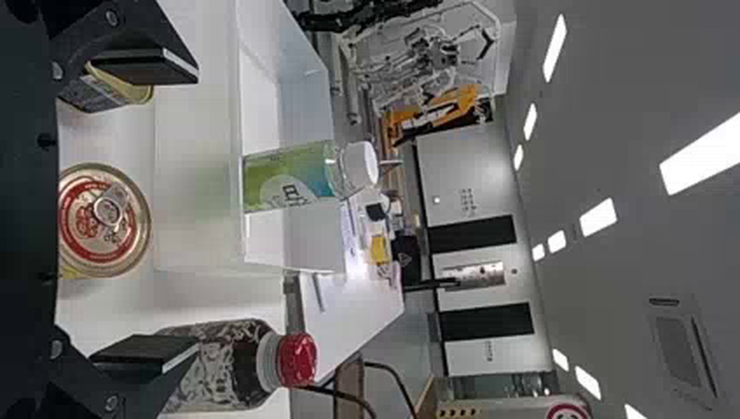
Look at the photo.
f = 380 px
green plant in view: No.
pixel (477, 337) camera depth: 29.3 feet.
pixel of the round can: (103, 219)
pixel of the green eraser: Not in view.
